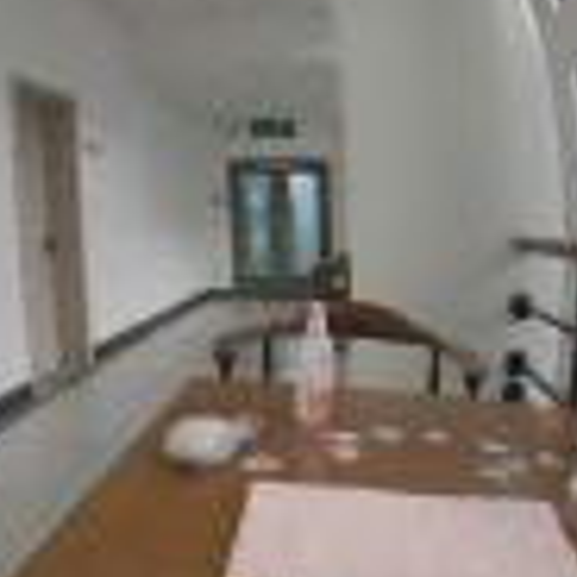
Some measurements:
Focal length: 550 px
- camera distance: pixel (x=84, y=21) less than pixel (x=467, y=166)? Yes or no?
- no
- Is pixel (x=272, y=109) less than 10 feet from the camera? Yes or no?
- no
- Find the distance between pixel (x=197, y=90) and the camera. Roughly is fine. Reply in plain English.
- Maybe 20 feet.
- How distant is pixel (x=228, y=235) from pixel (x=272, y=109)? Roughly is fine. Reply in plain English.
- They're about 6 feet apart.
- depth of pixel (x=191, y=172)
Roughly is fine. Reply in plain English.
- It's roughly 23 feet from the lens.
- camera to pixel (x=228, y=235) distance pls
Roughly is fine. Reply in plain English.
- Pixel (x=228, y=235) sits about 25 feet away.
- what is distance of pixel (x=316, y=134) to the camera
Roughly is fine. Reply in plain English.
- Estimated at 25 feet.
